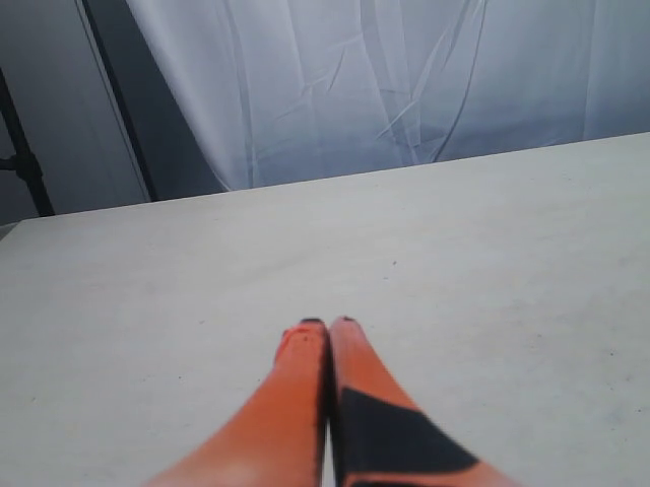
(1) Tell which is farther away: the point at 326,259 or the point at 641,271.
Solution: the point at 326,259
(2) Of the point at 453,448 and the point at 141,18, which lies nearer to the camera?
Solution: the point at 453,448
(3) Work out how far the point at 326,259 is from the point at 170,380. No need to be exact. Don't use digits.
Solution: nineteen centimetres
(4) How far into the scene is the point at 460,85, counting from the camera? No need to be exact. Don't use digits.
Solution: seventy-three centimetres
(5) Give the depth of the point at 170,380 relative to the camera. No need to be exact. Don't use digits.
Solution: thirty-nine centimetres
